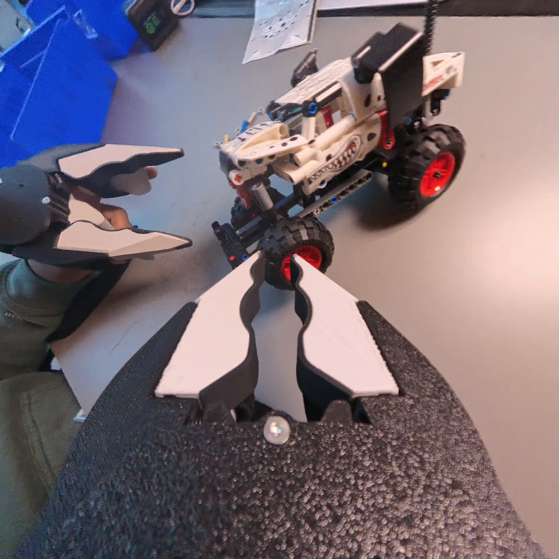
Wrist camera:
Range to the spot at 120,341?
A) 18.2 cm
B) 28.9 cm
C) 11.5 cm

B

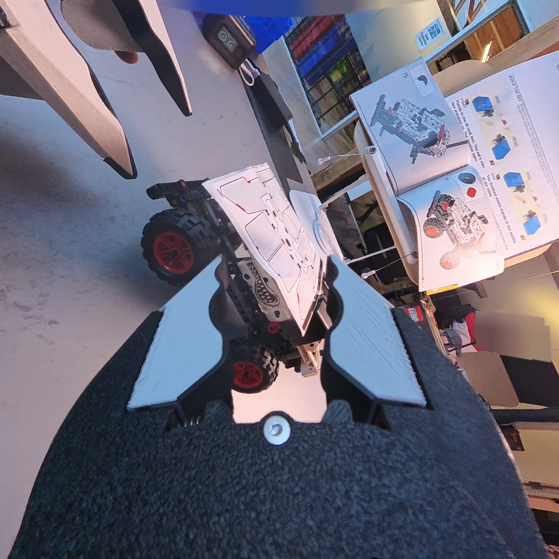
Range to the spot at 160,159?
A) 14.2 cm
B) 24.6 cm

B

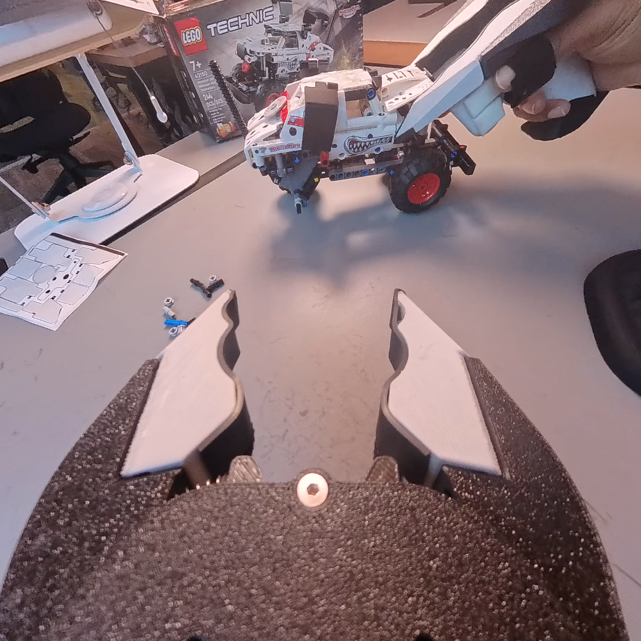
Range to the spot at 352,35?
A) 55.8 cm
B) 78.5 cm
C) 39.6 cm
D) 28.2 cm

C

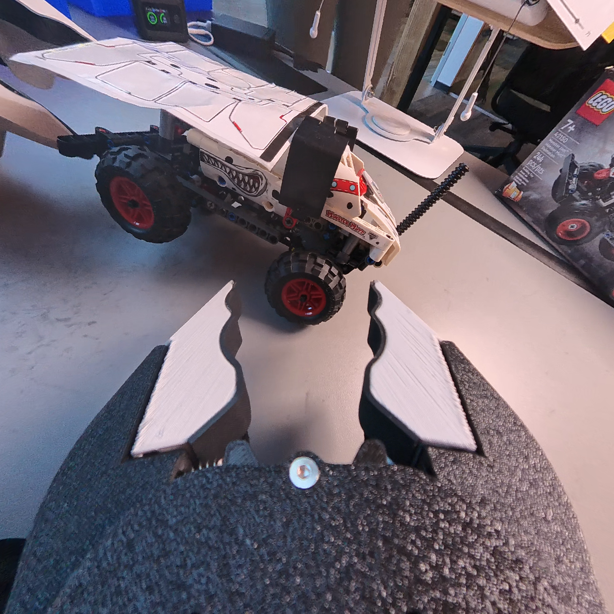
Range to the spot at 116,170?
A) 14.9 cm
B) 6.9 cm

A

